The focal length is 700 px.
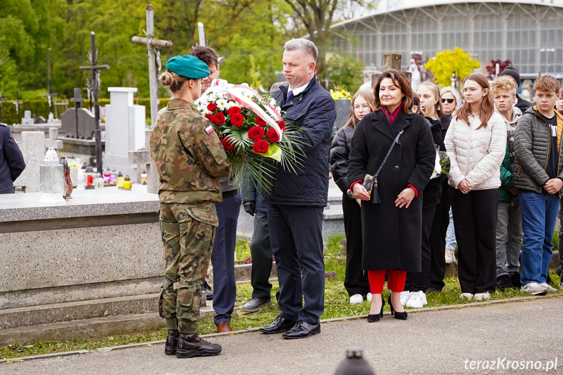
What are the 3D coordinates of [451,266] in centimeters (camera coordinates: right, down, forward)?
(189, 88, 776)

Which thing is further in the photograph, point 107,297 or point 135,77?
point 135,77

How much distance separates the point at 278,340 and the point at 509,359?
1614mm

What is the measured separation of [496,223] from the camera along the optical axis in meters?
6.40

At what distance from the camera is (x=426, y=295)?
262 inches

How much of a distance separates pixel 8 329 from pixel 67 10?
5725 cm

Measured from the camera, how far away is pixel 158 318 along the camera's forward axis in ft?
18.3

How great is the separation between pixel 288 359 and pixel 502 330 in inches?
69.9

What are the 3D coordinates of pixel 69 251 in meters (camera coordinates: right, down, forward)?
(-1.65, 0.50, 5.44)

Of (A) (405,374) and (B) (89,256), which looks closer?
(A) (405,374)

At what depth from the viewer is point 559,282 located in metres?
7.18

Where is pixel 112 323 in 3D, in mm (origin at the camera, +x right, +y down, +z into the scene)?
(-1300, 1044, 5367)

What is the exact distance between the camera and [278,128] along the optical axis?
15.6 feet

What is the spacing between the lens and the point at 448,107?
7.36 m

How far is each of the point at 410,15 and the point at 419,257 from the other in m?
74.3

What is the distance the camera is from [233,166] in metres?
4.92

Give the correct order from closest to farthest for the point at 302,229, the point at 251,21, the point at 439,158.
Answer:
the point at 302,229
the point at 439,158
the point at 251,21

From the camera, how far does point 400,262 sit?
5480 millimetres

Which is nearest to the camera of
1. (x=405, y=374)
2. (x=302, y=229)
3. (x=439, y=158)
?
(x=405, y=374)

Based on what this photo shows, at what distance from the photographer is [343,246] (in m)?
8.45

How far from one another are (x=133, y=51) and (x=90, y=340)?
4726 centimetres

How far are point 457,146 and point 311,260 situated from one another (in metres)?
2.16

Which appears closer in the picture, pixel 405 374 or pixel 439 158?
pixel 405 374
